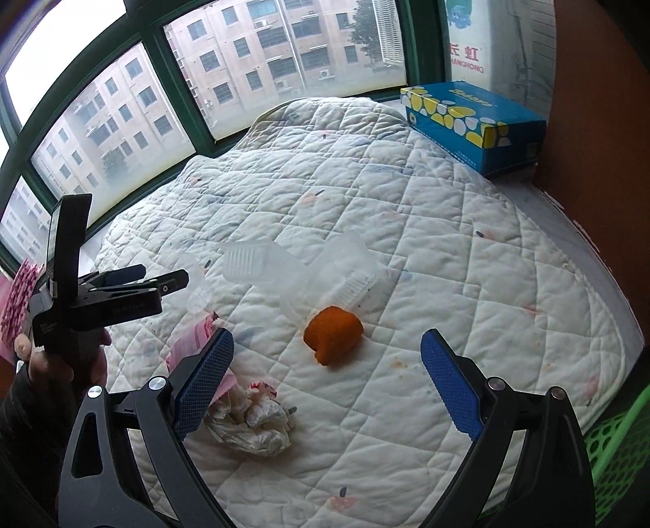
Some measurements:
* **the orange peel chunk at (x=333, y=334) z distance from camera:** 19.1 centimetres.
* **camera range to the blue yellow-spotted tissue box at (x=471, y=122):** 24.5 centimetres.
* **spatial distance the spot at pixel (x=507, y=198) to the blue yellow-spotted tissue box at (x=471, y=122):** 10.9 centimetres.
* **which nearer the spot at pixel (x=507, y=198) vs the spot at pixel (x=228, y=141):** The spot at pixel (x=507, y=198).
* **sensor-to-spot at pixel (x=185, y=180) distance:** 47.2 centimetres.
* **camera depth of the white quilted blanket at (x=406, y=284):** 22.4 centimetres.
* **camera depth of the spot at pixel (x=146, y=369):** 22.7 centimetres.
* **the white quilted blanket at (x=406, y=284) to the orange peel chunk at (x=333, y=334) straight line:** 8.4 centimetres.
